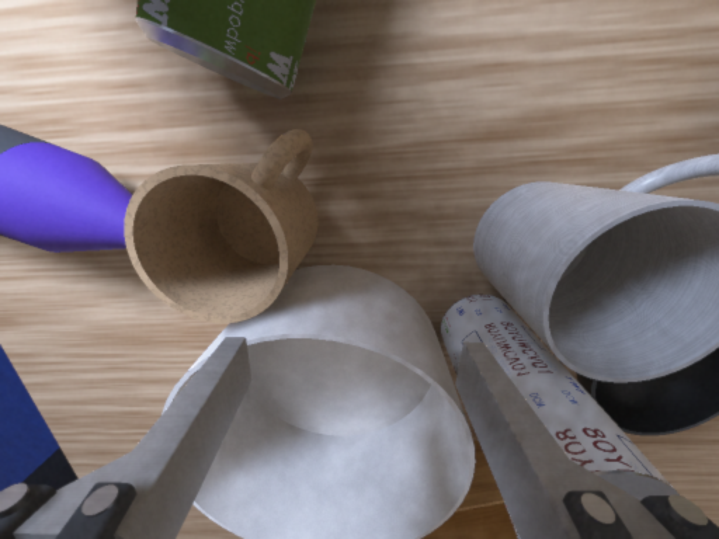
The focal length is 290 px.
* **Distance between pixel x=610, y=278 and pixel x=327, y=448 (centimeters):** 24 cm
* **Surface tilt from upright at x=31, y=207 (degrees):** 64 deg
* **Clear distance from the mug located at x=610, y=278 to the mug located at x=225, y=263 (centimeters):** 10 cm
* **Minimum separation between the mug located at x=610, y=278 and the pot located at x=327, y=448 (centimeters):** 5 cm
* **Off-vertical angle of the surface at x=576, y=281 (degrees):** 1 deg
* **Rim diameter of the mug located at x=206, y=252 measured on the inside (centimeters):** 6 cm
